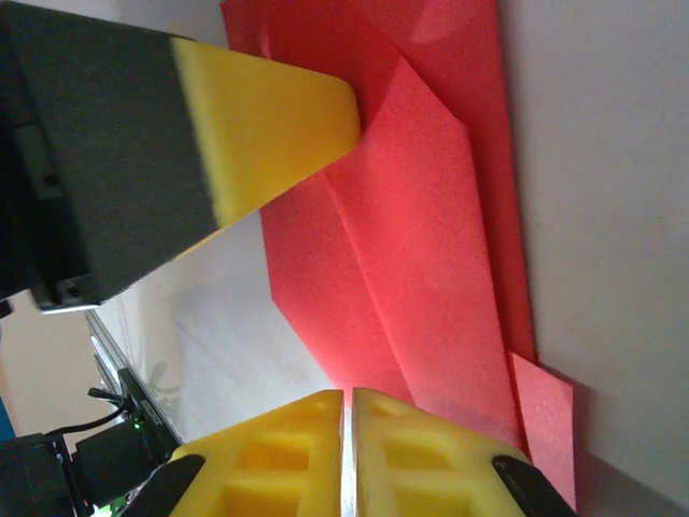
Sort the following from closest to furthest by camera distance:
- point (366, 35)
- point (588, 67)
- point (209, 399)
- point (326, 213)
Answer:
point (588, 67) < point (366, 35) < point (326, 213) < point (209, 399)

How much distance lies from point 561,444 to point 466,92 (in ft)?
0.233

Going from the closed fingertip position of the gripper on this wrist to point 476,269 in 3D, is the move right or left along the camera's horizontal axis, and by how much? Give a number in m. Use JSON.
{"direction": "right", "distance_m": 0.026}

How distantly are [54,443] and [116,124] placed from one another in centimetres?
39.6

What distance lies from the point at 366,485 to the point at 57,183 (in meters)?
0.084

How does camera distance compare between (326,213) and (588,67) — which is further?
(326,213)

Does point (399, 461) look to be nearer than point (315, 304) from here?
Yes

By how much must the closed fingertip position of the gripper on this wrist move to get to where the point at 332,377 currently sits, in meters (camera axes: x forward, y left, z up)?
(0.049, 0.005, -0.007)

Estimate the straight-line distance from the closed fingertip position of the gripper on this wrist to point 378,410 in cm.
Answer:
1.5

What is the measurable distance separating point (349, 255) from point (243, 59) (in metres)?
0.058

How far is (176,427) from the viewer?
35.3 centimetres

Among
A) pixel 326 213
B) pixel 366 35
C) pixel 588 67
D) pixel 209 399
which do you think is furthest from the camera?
pixel 209 399

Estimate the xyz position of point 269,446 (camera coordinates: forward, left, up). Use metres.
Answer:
(0.072, 0.012, -0.032)

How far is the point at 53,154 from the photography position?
0.081 m

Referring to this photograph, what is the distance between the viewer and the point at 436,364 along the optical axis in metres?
0.103

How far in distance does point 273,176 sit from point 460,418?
0.072 meters

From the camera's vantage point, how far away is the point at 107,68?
0.076 m

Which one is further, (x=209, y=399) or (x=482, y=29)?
(x=209, y=399)

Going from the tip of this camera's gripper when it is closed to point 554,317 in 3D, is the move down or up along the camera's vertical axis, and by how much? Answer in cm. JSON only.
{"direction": "up", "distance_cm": 2.3}

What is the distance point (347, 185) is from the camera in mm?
112

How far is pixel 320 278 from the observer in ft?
0.438

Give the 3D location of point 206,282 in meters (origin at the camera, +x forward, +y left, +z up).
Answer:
(0.214, 0.069, -0.012)

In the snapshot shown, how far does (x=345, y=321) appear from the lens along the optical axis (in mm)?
129

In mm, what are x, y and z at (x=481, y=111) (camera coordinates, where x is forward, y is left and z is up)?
(77, -26, 27)

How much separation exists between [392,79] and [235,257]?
112 mm

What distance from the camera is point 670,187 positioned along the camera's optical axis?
0.060m

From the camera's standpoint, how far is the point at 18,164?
8.9cm
